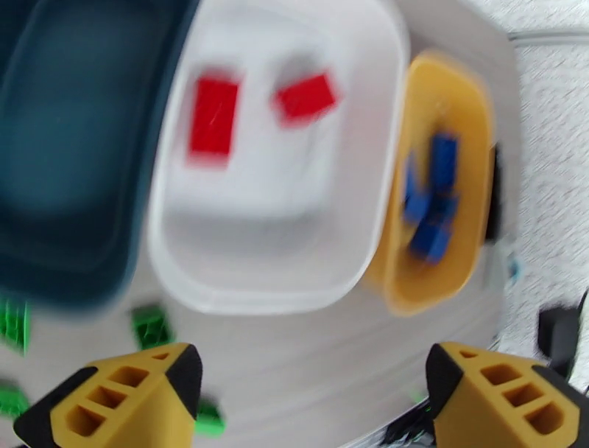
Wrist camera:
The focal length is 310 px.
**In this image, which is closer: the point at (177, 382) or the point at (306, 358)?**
The point at (177, 382)

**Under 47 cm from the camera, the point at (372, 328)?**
Yes

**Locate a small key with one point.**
Can't see any small key

